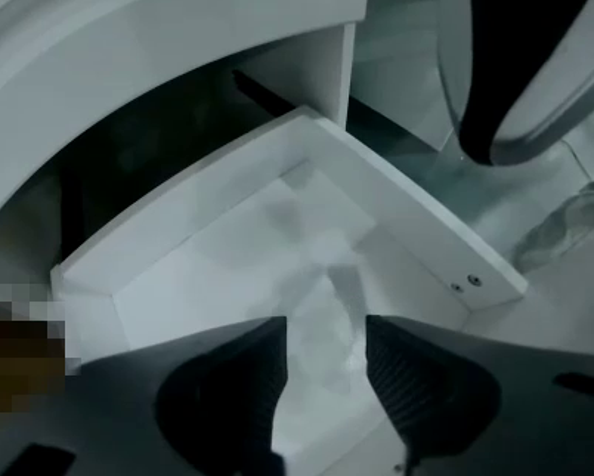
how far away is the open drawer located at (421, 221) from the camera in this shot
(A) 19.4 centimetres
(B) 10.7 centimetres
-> (A)
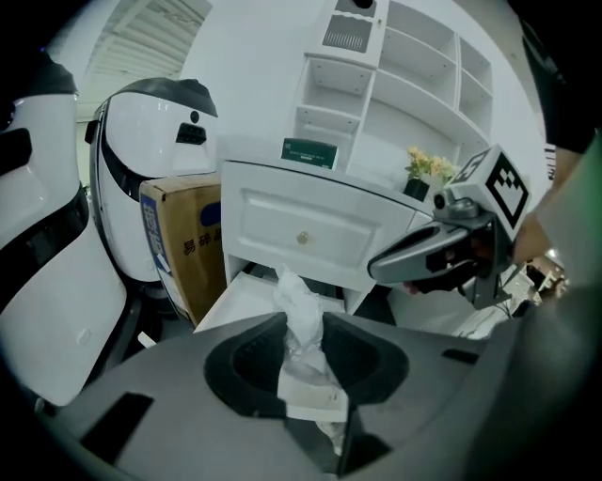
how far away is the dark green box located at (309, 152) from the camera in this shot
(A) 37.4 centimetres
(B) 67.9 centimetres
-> (A)
